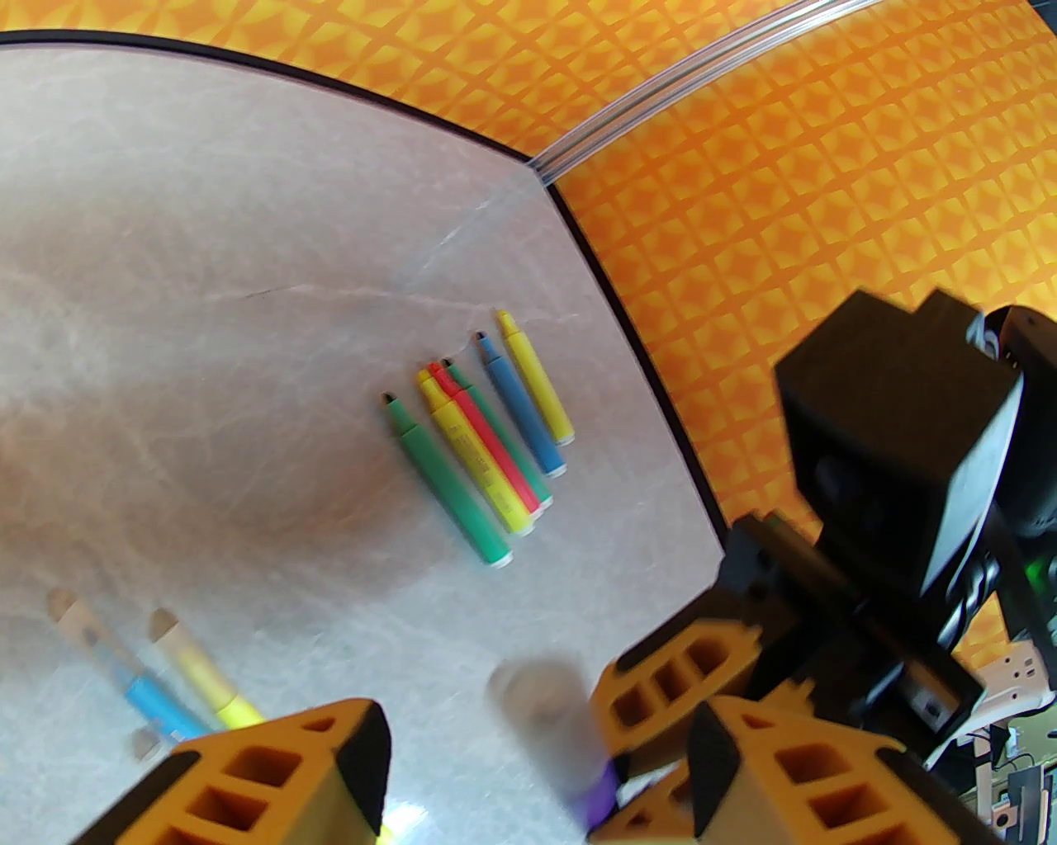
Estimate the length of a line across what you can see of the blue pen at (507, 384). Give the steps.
Real size ~ 12.3 cm
Opposite edges: (478, 332), (559, 475)
Size in the image = sqrt((559 - 478)**2 + (475 - 332)**2) = 164 px
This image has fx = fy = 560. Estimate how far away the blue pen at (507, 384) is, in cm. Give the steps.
Distance = focal length * real size / size in the image = 560 * 12.3 / 164 = 42.0 cm
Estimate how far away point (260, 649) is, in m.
0.201
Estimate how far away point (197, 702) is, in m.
0.168
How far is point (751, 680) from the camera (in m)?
0.129
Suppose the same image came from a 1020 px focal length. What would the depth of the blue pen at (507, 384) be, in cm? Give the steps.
Distance = focal length * real size / size in the image = 1020 * 12.3 / 164 = 76.5 cm
